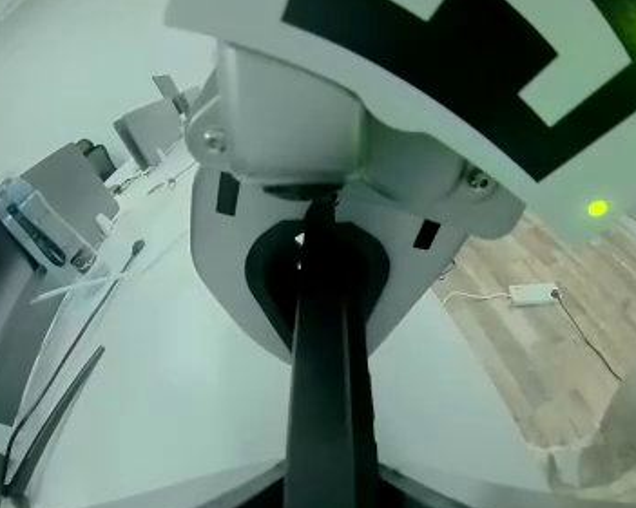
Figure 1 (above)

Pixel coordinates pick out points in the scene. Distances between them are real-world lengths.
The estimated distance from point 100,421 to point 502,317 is 129 cm.
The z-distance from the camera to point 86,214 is 59 cm.
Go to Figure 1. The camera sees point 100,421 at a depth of 21 cm.
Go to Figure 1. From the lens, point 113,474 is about 16 cm away.
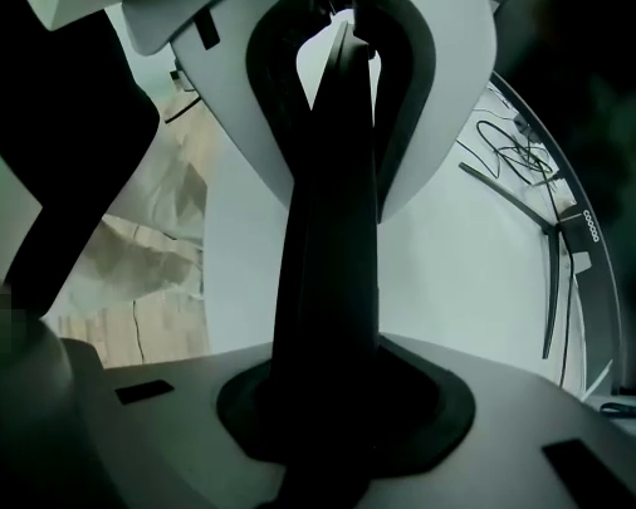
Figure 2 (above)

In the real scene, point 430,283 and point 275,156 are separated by 18 cm, point to point.
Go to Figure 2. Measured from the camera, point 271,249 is 17 cm away.
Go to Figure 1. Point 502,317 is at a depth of 100 cm.
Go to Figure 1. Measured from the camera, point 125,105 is 249 cm away.
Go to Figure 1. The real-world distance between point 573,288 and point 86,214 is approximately 182 cm.
